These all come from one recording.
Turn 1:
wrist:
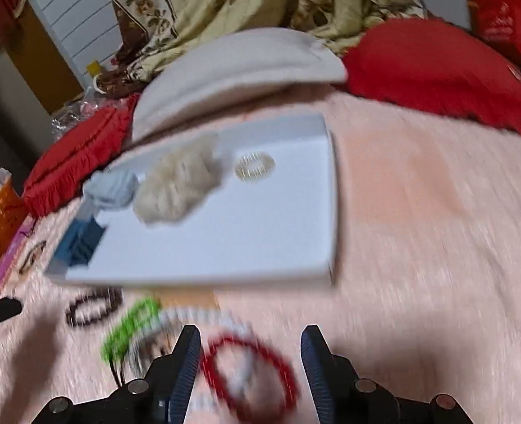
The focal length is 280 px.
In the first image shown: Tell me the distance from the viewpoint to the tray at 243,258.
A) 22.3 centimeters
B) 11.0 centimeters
A)

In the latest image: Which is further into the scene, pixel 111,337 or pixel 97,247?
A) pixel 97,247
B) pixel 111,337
A)

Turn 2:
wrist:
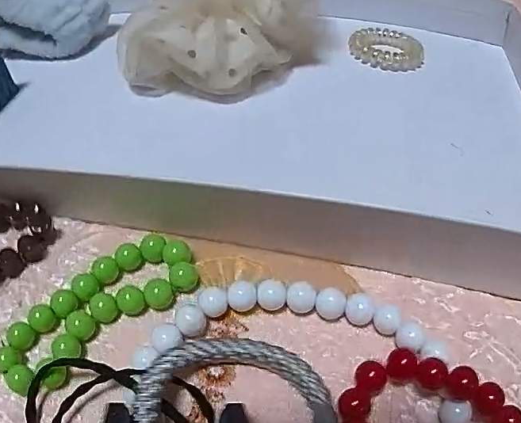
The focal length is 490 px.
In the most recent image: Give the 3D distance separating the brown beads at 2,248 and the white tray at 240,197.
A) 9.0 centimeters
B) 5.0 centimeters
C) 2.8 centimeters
A)

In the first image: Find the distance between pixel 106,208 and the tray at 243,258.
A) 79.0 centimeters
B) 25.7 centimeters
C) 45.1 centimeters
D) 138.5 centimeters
B)

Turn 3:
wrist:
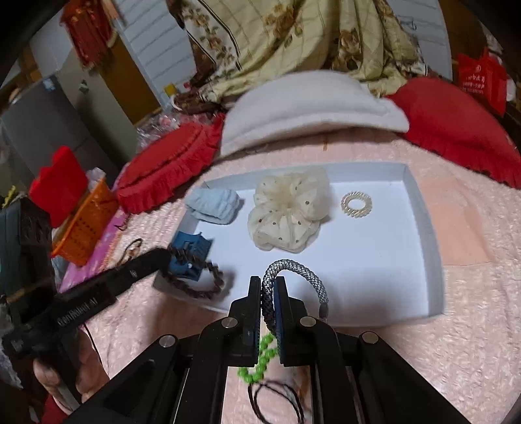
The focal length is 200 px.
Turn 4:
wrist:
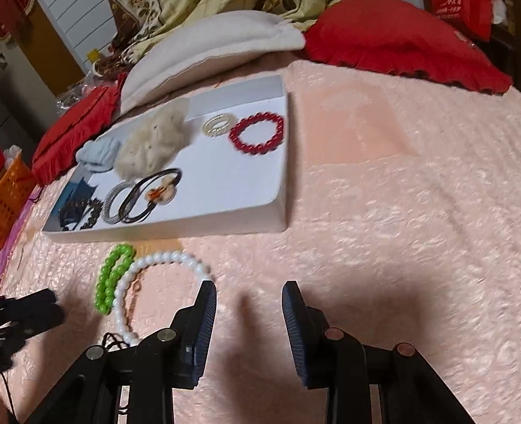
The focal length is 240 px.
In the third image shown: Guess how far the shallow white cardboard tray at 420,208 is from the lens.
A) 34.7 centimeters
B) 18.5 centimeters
B)

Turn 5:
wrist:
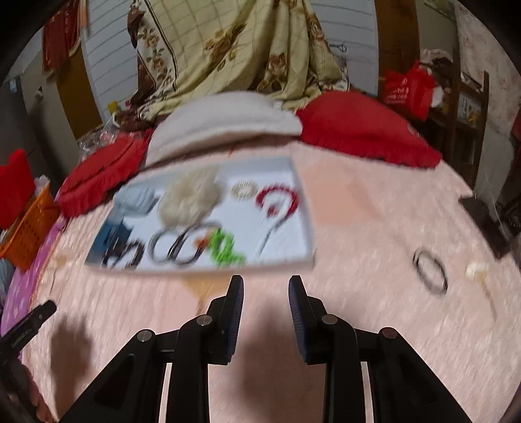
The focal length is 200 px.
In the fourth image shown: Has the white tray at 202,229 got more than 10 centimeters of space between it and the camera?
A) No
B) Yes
B)

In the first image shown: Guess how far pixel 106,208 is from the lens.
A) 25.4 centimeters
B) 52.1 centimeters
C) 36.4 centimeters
C)

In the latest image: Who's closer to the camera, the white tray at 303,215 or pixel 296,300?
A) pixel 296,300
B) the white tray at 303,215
A)

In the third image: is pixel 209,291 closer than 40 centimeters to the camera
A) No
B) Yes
B)

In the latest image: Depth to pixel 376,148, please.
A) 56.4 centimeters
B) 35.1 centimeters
B)

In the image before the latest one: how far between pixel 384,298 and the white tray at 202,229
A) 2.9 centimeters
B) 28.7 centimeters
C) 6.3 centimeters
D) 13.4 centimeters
D)

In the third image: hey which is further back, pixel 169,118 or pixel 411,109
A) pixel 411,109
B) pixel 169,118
B)

